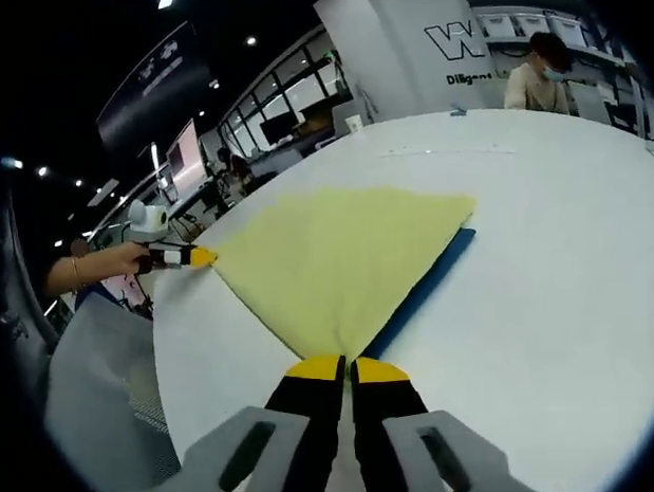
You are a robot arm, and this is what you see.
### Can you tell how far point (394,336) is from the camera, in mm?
about 131 millimeters

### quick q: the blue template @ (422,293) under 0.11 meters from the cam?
no

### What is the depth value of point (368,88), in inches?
about 83.1 inches

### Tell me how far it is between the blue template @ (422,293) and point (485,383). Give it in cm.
about 8.0 centimeters

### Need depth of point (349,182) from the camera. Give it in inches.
about 15.7 inches

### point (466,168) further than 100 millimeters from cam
yes

